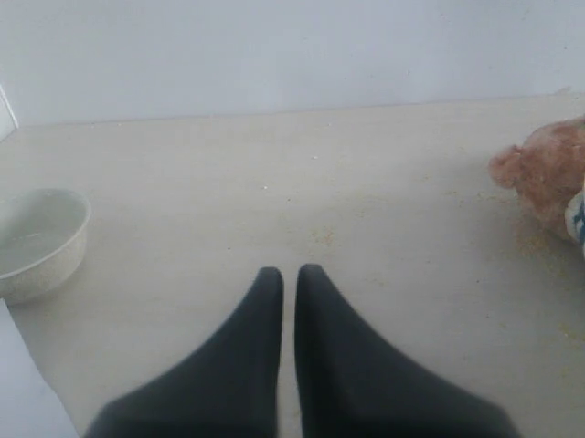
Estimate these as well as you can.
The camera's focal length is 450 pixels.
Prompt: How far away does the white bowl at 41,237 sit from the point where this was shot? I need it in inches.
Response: It's 17.7 inches away.

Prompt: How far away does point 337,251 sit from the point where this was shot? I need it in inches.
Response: It's 16.0 inches away.

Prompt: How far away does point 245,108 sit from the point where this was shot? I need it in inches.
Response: It's 27.7 inches away.

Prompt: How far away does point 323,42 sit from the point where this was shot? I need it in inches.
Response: It's 25.7 inches away.

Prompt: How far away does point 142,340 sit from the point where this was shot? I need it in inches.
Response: It's 13.3 inches away.

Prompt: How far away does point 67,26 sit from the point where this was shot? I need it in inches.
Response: It's 25.1 inches away.

